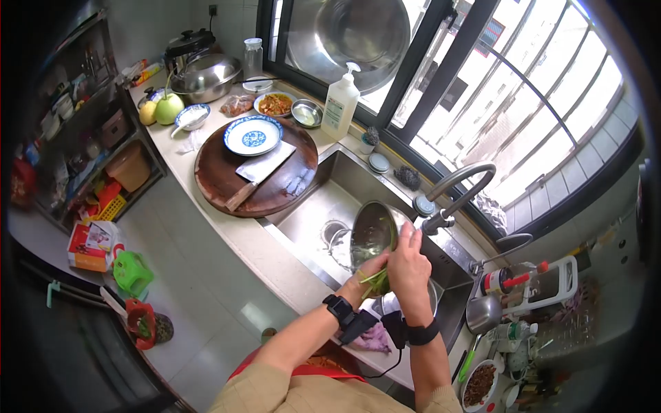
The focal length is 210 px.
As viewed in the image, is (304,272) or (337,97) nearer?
(304,272)

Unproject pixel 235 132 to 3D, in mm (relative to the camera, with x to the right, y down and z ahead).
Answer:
(-300, -256, 587)

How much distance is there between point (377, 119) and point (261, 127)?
0.396m

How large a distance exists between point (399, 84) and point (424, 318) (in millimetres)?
607

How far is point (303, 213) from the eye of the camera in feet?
2.589

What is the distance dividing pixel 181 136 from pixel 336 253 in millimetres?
695

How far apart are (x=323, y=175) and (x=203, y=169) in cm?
45.5

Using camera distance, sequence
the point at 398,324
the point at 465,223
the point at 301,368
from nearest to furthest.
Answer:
the point at 398,324 < the point at 301,368 < the point at 465,223

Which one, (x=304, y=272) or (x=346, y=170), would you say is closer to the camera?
(x=304, y=272)

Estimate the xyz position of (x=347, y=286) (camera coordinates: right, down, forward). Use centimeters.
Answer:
(3.3, 13.5, 37.4)

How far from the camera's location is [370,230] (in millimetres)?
572

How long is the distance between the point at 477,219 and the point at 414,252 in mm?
503

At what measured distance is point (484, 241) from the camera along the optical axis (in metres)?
0.641

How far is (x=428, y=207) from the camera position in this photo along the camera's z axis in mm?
676

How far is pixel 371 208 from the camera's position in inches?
22.22

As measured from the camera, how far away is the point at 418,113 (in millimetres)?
599

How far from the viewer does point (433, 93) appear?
0.518 meters

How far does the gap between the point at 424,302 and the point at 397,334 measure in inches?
3.29

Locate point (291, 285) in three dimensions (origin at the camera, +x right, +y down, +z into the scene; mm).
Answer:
(-93, 174, 489)

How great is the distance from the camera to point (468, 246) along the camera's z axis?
2.161 ft

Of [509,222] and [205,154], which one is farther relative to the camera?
[509,222]

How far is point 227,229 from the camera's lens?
509 millimetres

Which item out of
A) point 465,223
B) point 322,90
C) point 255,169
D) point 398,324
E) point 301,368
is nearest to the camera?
point 398,324
